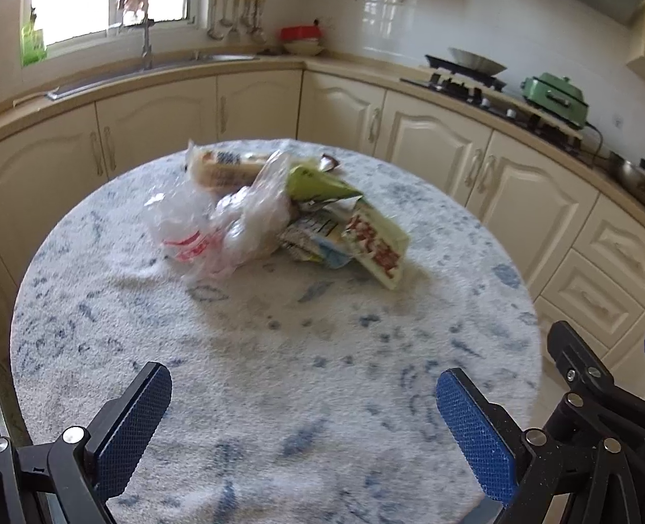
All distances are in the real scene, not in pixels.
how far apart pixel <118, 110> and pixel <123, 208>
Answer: approximately 25.8 inches
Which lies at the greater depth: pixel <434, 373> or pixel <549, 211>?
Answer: pixel <549, 211>
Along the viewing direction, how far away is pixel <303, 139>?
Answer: approximately 55.9 inches
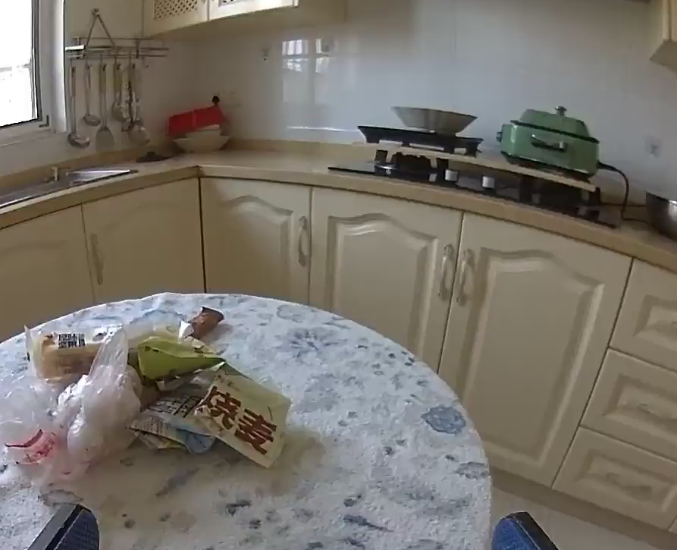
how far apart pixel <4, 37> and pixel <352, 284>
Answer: approximately 61.4 inches
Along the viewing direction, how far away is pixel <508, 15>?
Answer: approximately 52.6 inches
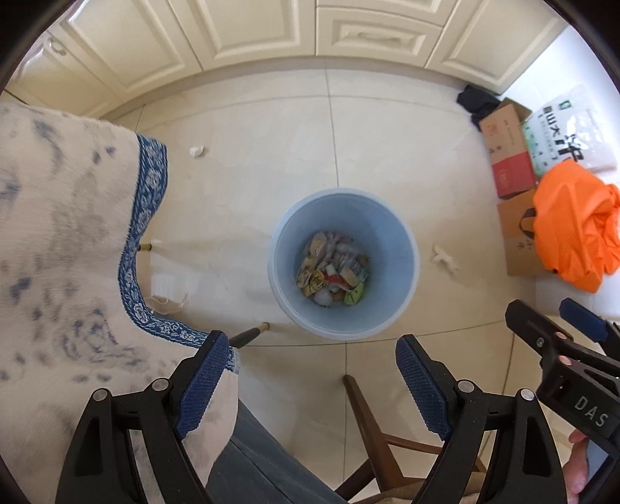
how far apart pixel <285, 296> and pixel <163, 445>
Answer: approximately 12.9 inches
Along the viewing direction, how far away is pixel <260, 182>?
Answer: approximately 24.8 inches
